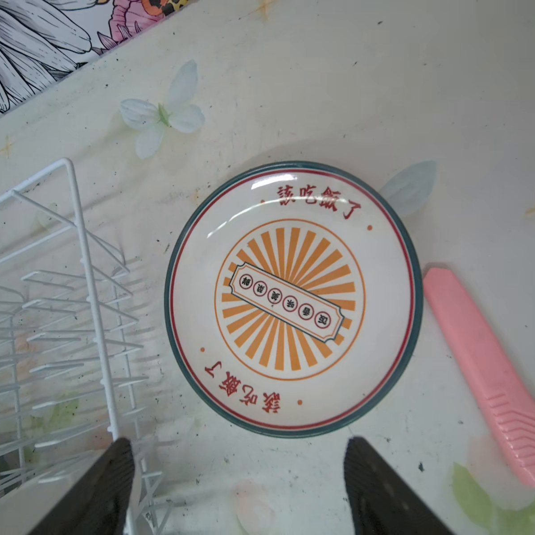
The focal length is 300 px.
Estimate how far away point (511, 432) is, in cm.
19.4
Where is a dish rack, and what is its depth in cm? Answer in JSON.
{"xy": [22, 290], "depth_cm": 37.4}
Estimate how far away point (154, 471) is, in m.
0.286
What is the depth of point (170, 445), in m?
0.283
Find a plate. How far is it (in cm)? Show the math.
Location: (293, 288)
Edges: (165, 299), (422, 299)
Size in the image = 422 - 165 = 257 px
Real size ~ 19.8 cm
Depth = focal length * real size / size in the image = 300 * 19.8 / 257 = 23.1 cm
